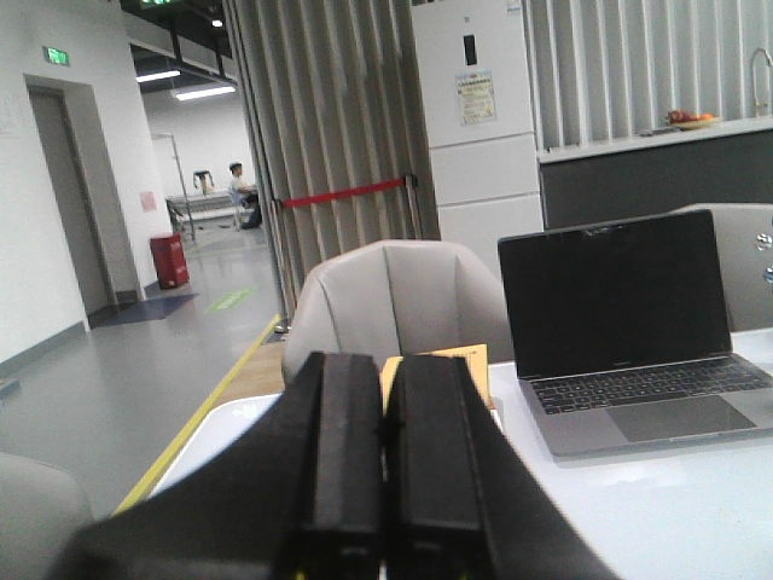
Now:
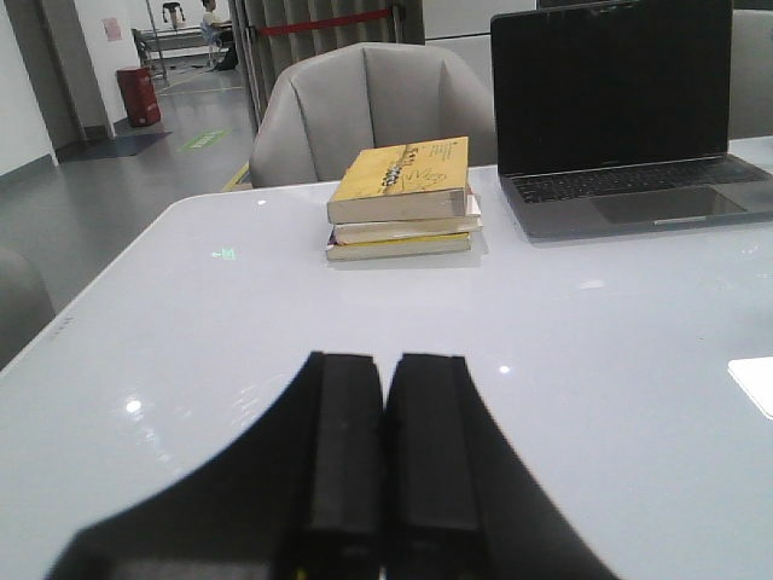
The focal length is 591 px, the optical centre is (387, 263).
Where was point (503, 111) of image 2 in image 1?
[516, 320]
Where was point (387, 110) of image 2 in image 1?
[408, 301]
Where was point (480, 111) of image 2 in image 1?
[494, 302]
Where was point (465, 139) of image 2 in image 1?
[483, 347]
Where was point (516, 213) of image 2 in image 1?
[538, 424]
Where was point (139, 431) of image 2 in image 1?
out of view
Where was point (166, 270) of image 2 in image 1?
hidden
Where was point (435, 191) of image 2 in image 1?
hidden
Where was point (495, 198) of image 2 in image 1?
[517, 404]
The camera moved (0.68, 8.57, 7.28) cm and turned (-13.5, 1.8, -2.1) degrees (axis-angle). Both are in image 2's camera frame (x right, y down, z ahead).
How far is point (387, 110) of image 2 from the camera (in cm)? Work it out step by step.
Same point in image 1: (408, 301)
Lens distortion: small
With the camera's turn undone = (408, 301) rotated by (13.5, -1.8, 2.1) degrees = (391, 161)
Disparity in y = 161 - 110 = 51 px
Pixels from centre = 161 - 263 = -102 px
Depth = (focal length * move down - pixels from centre * move ahead) / disparity = (591 * 8.57 - (-102) * 7.28) / 51 = (5064.87 - (-742.56)) / 51 = 5807.43 / 51 = 113.9 cm
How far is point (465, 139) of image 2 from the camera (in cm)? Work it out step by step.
Same point in image 1: (483, 347)
Lens distortion: small
With the camera's turn undone = (483, 347) rotated by (13.5, -1.8, 2.1) degrees = (463, 210)
Disparity in y = 210 - 139 = 71 px
Pixels from centre = 210 - 263 = -53 px
Depth = (focal length * move down - pixels from centre * move ahead) / disparity = (591 * 8.57 - (-53) * 7.28) / 71 = (5064.87 - (-385.84)) / 71 = 5450.71 / 71 = 76.8 cm
